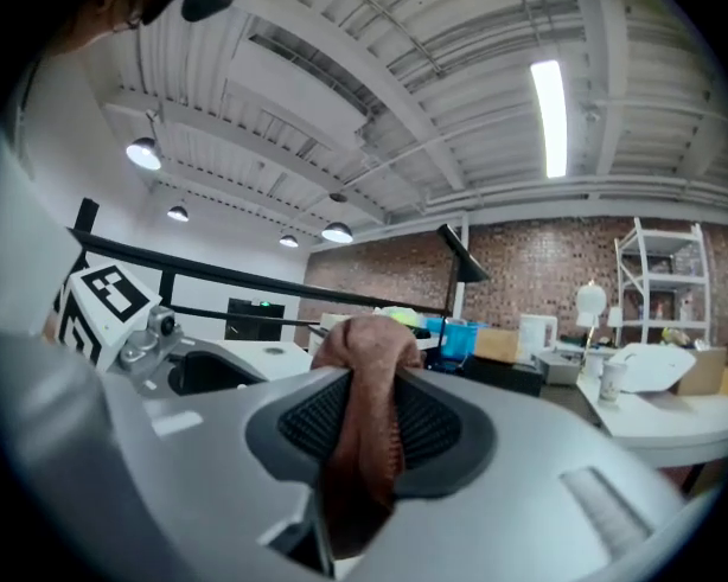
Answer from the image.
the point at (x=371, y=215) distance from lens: 3.45 m
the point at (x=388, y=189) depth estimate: 2.90 m
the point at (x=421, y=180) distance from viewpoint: 2.45 m
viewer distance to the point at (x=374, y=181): 2.78 m
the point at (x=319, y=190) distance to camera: 3.31 m
